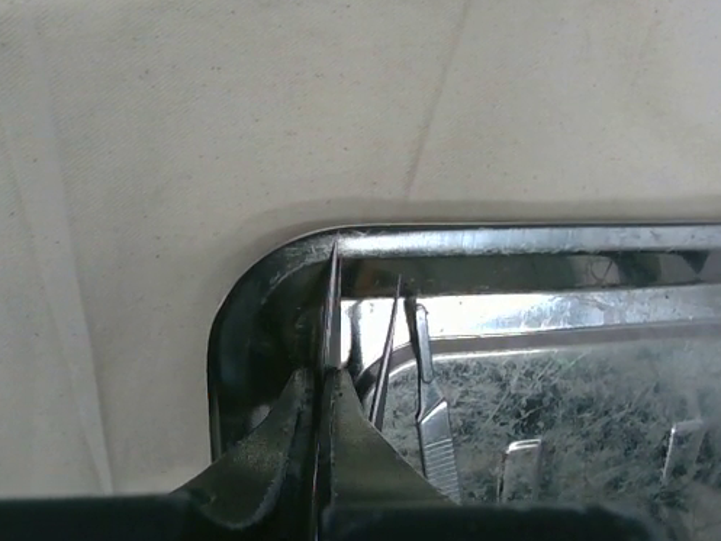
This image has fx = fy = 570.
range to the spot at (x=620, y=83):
151 millimeters
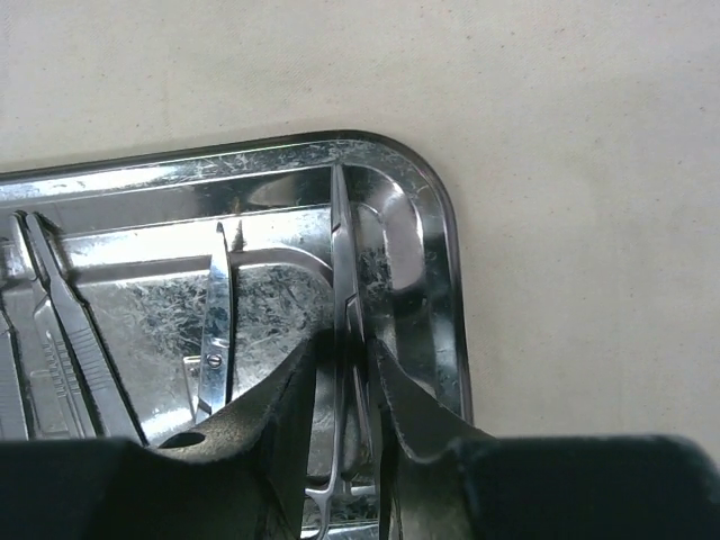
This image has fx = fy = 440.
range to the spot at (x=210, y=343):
152 millimeters
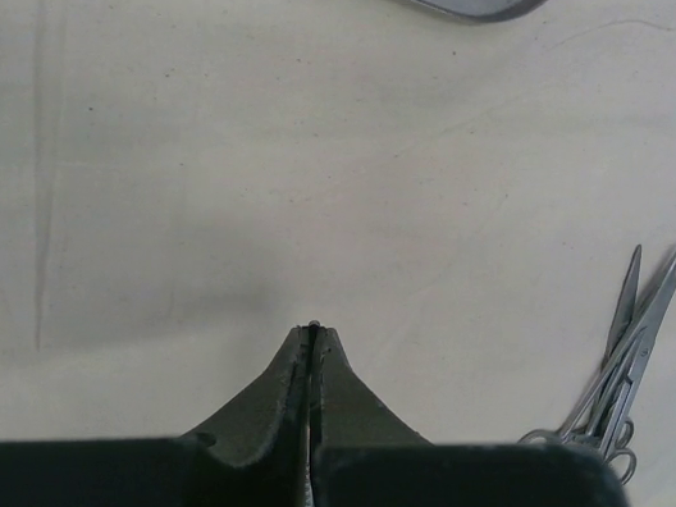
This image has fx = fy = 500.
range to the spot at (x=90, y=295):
156 millimeters
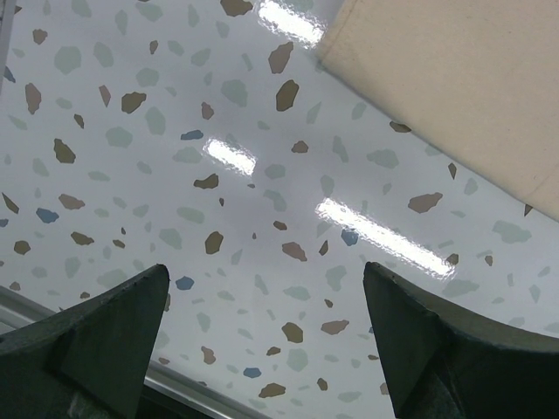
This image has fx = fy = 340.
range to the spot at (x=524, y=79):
199 millimeters
